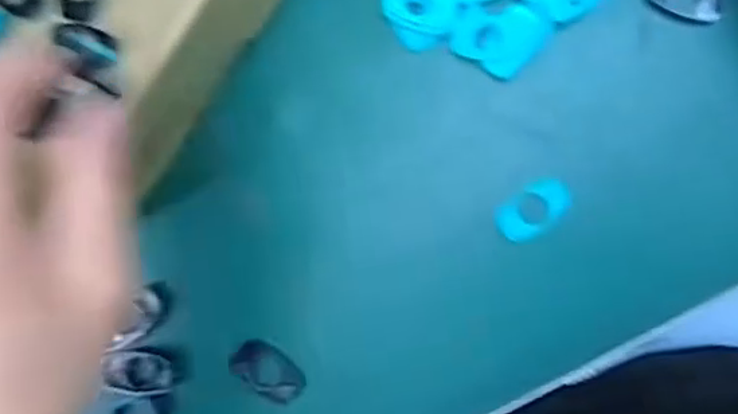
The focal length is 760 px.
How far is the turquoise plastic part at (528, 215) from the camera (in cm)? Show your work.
Edge pixels: (501, 235), (567, 186)
Physical size ≈ 3.6 cm
Apparent size = √((567 - 501)² + (235 - 186)²) = 82 px
Depth = focal length · physical size / apparent size = 760 · 3.6 / 82 = 33.4 cm
